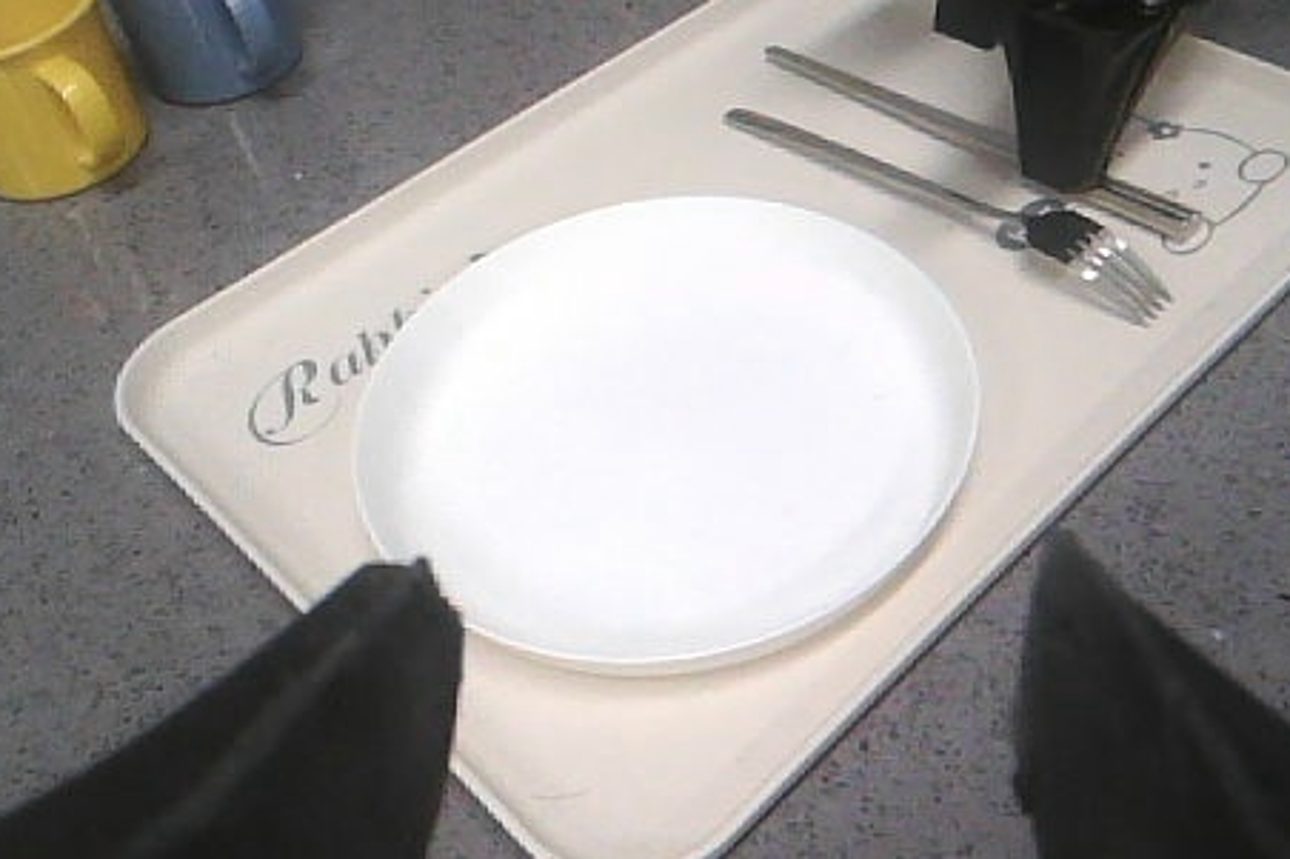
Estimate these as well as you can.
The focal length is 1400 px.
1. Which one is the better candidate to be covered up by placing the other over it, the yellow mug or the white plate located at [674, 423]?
the yellow mug
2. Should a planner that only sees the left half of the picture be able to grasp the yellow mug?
yes
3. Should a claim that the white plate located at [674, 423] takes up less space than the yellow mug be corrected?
yes
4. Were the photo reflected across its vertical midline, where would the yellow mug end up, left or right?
right
